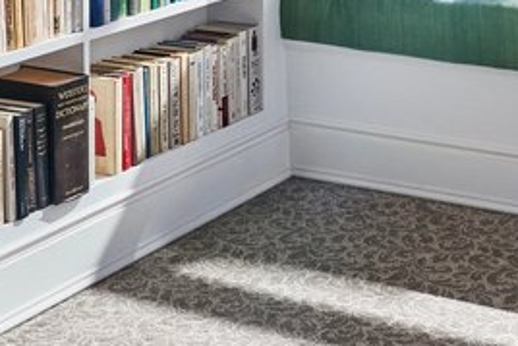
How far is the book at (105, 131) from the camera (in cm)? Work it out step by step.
Edge pixels: (105, 74), (111, 175)
Real span ≈ 25.2 cm
Span in the image = √((111 - 105)² + (175 - 74)²) = 101 px
Focal length ≈ 1580 px
Depth = focal length × real span / span in the image = 1580 × 25.2 / 101 = 394.2 cm
